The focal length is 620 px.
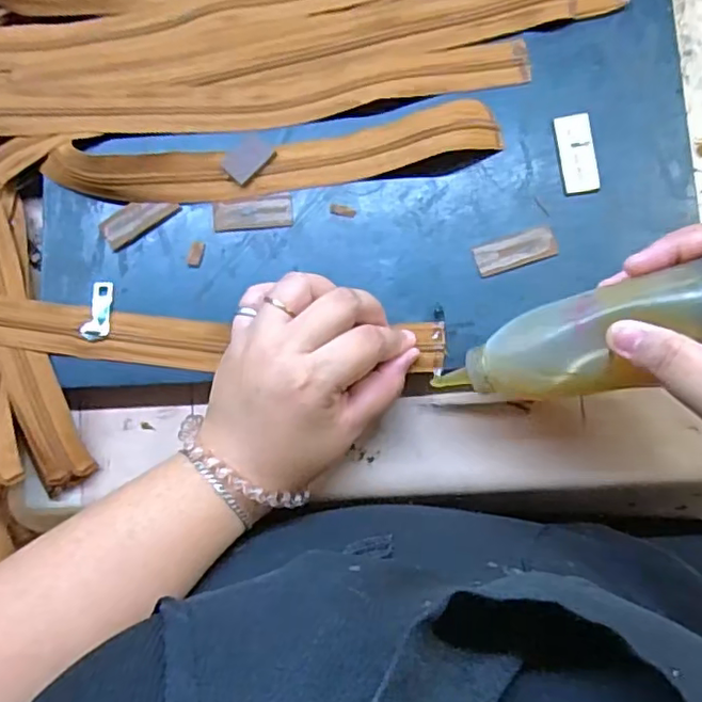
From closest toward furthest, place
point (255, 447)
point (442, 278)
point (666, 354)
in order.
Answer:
point (666, 354)
point (255, 447)
point (442, 278)

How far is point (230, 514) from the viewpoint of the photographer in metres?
0.326

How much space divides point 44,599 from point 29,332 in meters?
0.167

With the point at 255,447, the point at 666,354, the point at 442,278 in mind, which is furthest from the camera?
the point at 442,278

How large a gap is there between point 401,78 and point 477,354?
18.2cm

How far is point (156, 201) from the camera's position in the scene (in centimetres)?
38.4

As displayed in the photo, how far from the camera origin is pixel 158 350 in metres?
0.378

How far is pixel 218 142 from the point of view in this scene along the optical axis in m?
0.385

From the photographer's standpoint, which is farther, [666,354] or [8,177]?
[8,177]

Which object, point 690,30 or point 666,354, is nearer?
point 666,354

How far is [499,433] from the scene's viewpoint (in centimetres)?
38.5

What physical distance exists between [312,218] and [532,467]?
0.683 feet

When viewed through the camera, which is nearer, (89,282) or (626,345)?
(626,345)

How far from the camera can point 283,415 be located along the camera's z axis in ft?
1.032

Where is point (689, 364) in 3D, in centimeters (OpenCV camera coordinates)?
(14.3, 0.6, 26.1)

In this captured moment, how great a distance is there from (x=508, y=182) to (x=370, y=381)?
15.2cm

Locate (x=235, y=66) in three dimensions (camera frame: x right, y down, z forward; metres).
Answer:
(-0.073, -0.179, 0.388)

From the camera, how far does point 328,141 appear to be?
0.387 metres

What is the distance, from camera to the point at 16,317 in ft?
1.245

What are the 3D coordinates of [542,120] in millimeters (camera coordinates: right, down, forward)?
(119, -143, 383)

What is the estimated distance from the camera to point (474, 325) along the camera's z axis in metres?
0.370

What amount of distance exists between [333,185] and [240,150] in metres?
0.061

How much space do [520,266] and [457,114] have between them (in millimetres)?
100
